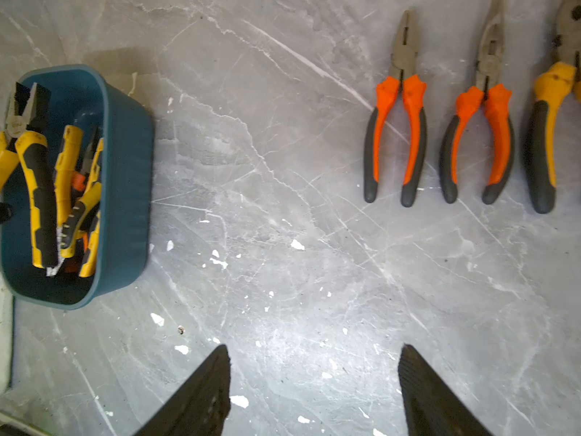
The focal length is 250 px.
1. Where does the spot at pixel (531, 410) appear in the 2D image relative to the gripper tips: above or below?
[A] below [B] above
[A]
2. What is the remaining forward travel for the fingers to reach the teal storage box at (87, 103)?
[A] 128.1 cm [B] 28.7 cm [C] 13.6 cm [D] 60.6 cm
[B]
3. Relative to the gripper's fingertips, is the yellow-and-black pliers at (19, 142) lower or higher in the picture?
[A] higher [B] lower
[A]
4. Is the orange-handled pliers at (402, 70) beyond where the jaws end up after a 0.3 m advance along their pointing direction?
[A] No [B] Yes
[A]
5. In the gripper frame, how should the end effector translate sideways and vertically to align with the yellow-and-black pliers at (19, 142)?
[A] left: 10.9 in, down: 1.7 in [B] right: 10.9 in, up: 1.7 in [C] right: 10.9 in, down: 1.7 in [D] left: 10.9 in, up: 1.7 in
[D]
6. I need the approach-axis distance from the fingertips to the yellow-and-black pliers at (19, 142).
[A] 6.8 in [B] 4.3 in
[A]
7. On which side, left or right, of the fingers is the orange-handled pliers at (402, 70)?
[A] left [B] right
[B]
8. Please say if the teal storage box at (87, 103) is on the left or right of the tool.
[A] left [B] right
[A]
